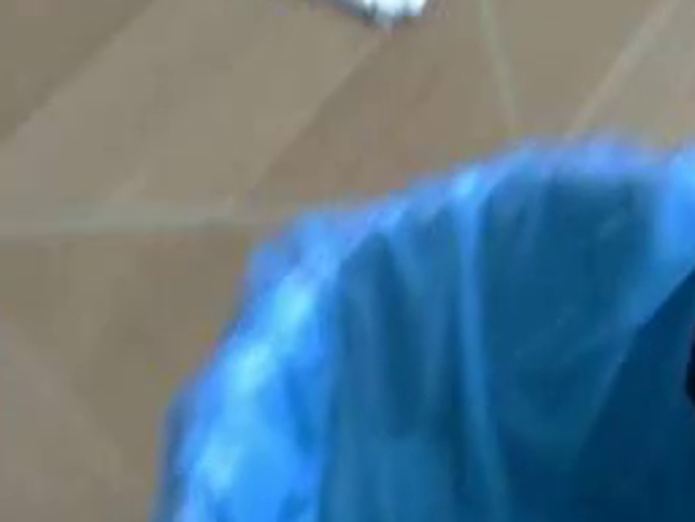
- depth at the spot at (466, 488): 37.1cm.
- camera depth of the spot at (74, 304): 54.6cm.
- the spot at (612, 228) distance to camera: 29.6cm.
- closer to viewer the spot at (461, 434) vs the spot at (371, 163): The spot at (461, 434).
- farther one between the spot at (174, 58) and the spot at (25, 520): The spot at (174, 58).
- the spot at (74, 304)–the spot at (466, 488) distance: 28.8cm.
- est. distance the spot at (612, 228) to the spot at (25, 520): 34.7cm.
